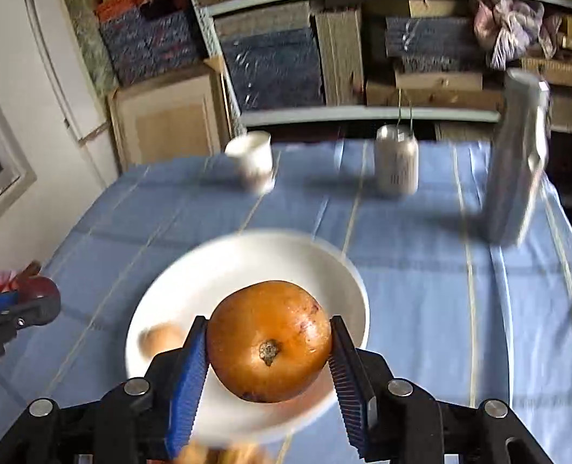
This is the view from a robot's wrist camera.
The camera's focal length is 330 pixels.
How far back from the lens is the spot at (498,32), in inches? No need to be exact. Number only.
32

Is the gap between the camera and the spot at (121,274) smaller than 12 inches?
no

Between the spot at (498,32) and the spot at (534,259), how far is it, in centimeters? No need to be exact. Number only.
96

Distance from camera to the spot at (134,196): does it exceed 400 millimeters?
yes

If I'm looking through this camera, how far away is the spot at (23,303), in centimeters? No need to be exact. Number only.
18

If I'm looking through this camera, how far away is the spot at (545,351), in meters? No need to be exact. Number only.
0.24

